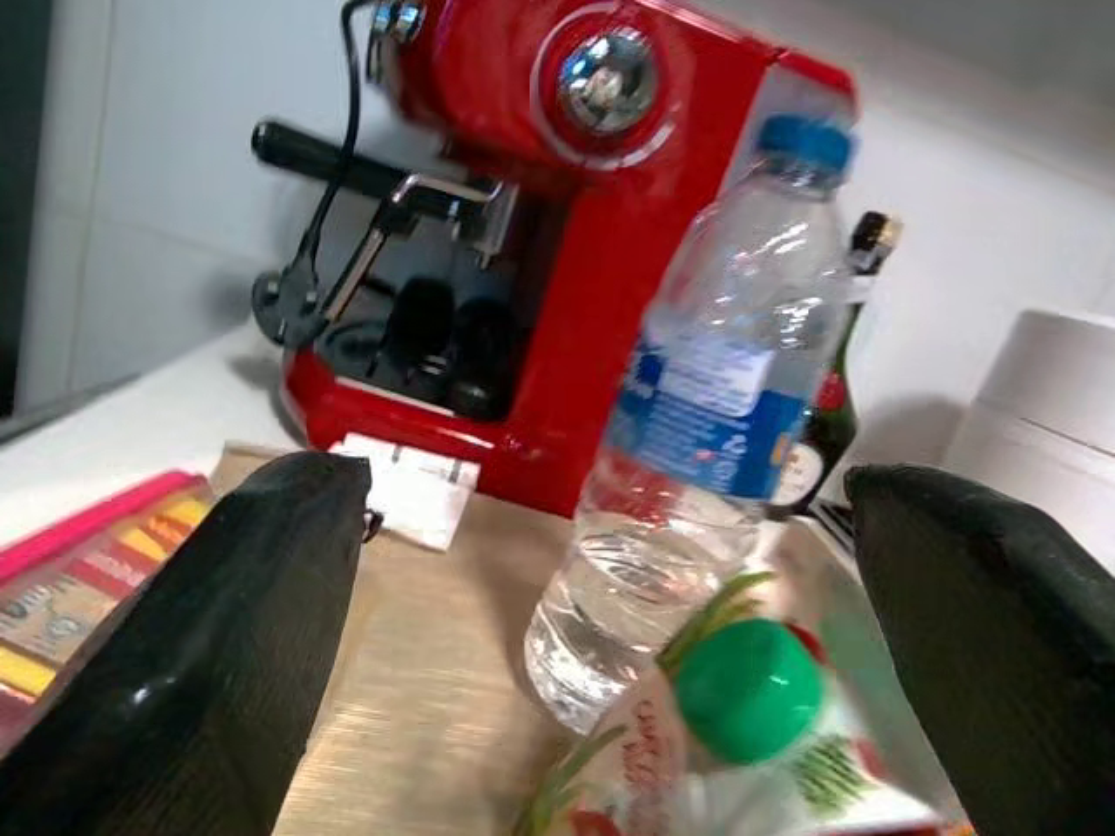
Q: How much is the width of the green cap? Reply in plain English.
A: roughly 30 millimetres
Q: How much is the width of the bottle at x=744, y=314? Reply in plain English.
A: roughly 56 millimetres
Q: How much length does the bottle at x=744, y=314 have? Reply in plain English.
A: Roughly 217 millimetres.
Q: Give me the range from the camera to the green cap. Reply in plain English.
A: Somewhere near 141 millimetres.
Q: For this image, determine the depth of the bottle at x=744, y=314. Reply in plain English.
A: 214 millimetres from the camera.
